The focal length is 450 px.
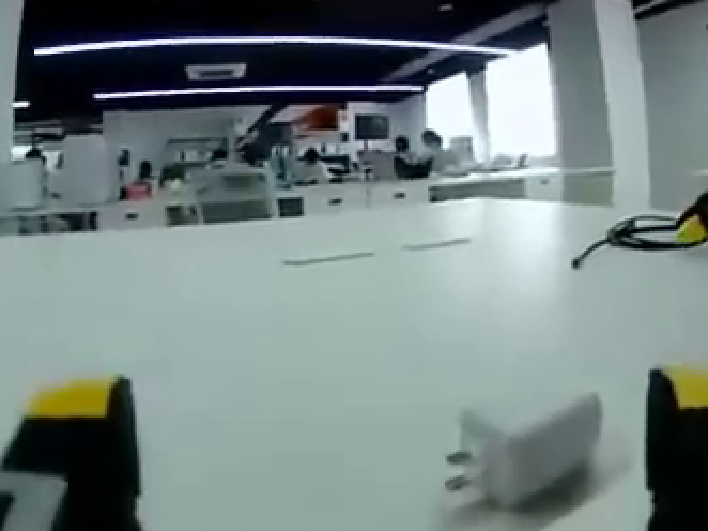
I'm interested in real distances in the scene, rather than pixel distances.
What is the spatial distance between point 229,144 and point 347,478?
5979mm

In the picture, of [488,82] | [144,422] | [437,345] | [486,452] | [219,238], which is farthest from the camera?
[488,82]

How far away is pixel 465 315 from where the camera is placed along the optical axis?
37.2cm

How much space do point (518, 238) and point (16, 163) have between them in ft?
9.094

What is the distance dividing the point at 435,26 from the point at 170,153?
3.809 metres

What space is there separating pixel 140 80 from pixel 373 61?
3.196 metres

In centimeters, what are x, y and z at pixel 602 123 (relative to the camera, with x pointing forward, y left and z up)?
(377.8, -244.6, 130.8)

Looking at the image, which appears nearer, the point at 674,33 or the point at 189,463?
the point at 189,463

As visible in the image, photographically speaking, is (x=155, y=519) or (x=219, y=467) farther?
(x=219, y=467)

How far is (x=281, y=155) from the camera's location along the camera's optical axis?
6002mm

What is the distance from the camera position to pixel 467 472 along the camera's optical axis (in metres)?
0.154

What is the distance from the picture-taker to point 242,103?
563.3 cm

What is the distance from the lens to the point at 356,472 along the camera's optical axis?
0.186 m

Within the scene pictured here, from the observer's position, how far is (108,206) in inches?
88.35

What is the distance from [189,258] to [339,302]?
1.204 feet

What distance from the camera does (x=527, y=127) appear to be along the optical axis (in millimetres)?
5242

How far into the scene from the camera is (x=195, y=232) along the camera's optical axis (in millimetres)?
1014

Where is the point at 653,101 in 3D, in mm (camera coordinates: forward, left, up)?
(4173, -3530, 1760)

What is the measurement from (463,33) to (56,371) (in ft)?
19.243

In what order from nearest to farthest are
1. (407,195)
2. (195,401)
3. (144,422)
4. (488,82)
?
(144,422)
(195,401)
(407,195)
(488,82)

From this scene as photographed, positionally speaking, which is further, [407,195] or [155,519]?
[407,195]

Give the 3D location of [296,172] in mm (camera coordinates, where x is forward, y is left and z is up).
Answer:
(5949, 786, 1238)

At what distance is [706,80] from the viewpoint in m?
3.421
